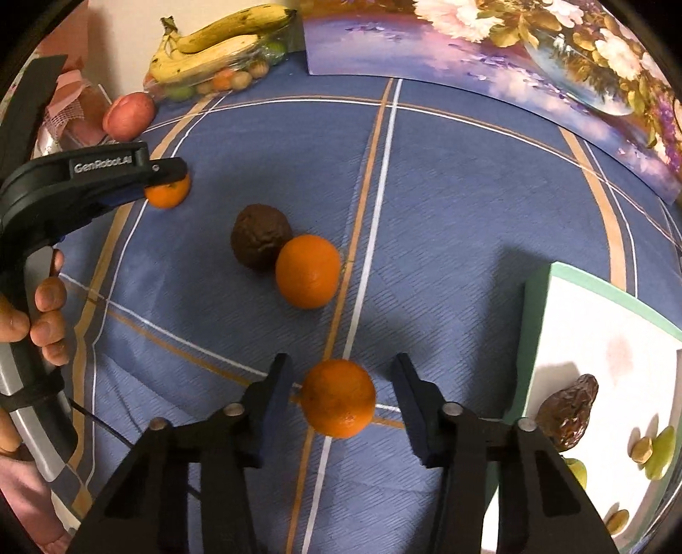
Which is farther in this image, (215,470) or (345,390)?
(345,390)

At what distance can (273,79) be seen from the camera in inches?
8.77

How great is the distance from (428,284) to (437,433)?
0.273 ft

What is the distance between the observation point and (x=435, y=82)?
0.634 feet

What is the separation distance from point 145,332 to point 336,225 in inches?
5.87

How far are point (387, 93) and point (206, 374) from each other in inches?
10.56

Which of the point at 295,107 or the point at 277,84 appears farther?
the point at 277,84

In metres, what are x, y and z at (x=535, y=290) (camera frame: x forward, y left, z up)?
(0.112, -0.105, 0.001)

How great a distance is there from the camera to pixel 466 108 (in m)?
0.177

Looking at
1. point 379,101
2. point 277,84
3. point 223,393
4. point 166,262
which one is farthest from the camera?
point 277,84

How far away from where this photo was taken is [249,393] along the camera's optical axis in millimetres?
85

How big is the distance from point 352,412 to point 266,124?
226 millimetres

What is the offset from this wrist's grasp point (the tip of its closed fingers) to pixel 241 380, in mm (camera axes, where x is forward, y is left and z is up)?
(2, 55, -12)

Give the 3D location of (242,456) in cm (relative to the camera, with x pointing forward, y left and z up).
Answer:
(6.2, 2.8, -4.8)

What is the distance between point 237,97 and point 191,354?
0.882ft

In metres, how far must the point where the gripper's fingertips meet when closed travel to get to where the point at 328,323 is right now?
0.023

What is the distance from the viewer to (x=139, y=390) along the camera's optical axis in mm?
133

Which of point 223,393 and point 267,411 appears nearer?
point 267,411

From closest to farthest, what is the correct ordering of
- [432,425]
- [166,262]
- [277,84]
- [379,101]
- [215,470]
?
1. [215,470]
2. [432,425]
3. [166,262]
4. [379,101]
5. [277,84]

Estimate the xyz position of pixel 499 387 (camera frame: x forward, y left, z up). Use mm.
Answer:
(115, -86, -51)

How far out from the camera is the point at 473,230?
0.140 metres

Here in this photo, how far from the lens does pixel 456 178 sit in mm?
151

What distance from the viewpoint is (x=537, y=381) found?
4.37 inches

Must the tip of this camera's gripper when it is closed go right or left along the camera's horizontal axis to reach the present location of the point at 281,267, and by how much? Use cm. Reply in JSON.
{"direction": "left", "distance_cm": 2.8}

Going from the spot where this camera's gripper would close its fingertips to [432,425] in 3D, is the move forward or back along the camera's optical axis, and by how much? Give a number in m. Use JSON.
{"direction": "back", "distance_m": 0.058}

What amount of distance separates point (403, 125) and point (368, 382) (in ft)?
0.609

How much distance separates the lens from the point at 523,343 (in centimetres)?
11.1
